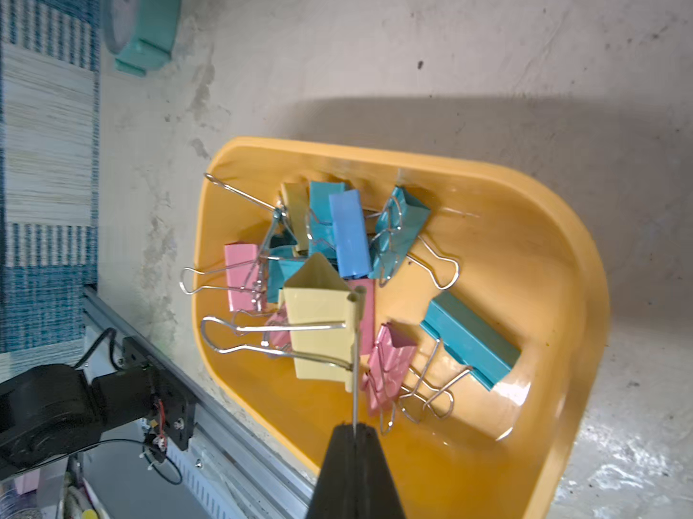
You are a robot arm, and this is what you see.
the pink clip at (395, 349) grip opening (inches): 0.9
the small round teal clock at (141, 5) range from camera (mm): 342
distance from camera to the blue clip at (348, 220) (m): 0.200
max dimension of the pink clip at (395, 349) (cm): 5.3
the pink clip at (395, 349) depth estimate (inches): 7.9
